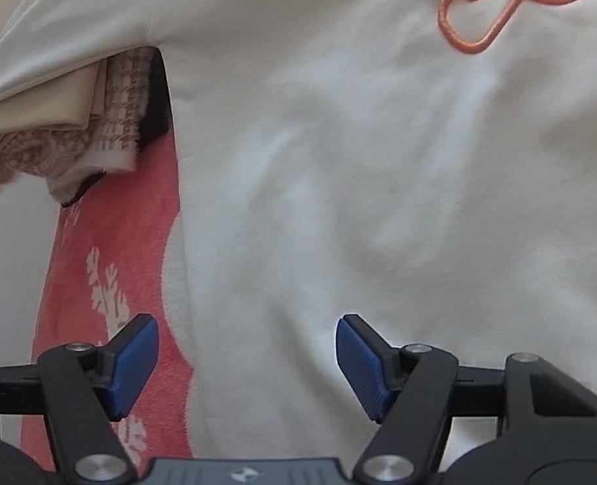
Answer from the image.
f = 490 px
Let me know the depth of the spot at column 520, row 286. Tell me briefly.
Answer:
The spot at column 520, row 286 sits 0.167 m from the camera.
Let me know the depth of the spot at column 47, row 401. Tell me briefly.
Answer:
The spot at column 47, row 401 sits 0.072 m from the camera.
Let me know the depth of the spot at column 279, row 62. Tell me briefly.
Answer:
The spot at column 279, row 62 sits 0.302 m from the camera.
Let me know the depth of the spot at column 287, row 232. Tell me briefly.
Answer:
The spot at column 287, row 232 sits 0.261 m from the camera.
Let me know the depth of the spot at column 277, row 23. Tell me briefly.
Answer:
The spot at column 277, row 23 sits 0.302 m from the camera.
